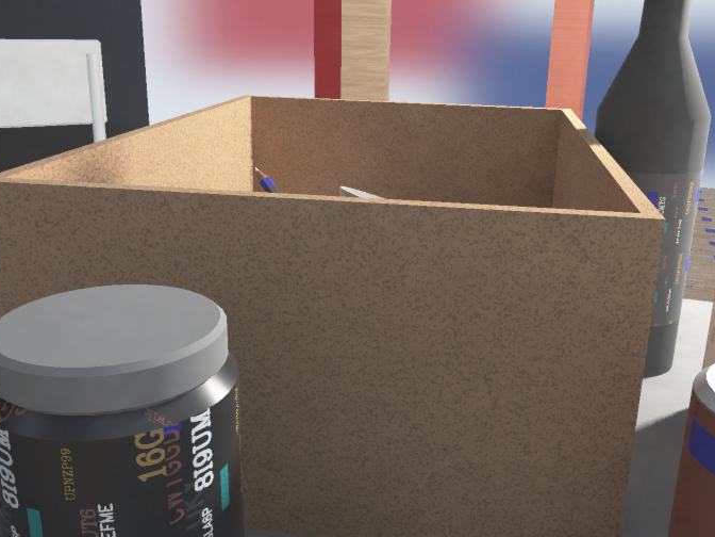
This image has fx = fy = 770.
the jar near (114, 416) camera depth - 0.22 meters
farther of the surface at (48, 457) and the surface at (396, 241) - The surface at (396, 241)
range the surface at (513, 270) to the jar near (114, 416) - 0.17 meters
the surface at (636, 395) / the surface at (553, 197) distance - 0.39 meters
